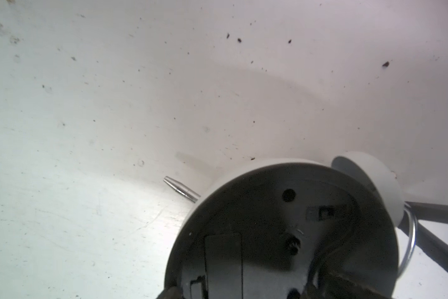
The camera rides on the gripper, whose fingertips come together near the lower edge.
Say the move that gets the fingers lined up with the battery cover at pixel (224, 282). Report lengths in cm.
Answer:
Left: 0.8 cm, up: 0.2 cm.
